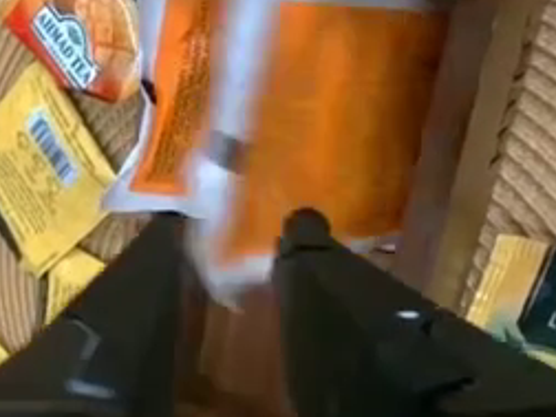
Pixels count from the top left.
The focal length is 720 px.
What's the range from the camera to the spot at pixel x=95, y=142? Answer in millimeters. Number only. 251
What is the distance between the camera and the spot at pixel x=18, y=243? Answer in millimeters. Number only. 286
Say whether the spot at pixel x=148, y=413 sits closer to the lens than the spot at pixel x=71, y=95 does. Return a boolean. True
What depth would a depth sensor at the camera report for the spot at pixel x=18, y=365? Answer in millimeters. Number only. 63
How far from the spot at pixel x=148, y=413 is the spot at pixel x=18, y=243? Answer in millimeters. Number only. 233
What's the z-distance of the spot at pixel x=5, y=305 from the camera? Answer in millimeters. Number only. 306
I need the actual distance from the spot at pixel x=5, y=305 to the spot at pixel x=67, y=243, not the on-screen one. Answer in millimeters. Number only. 60
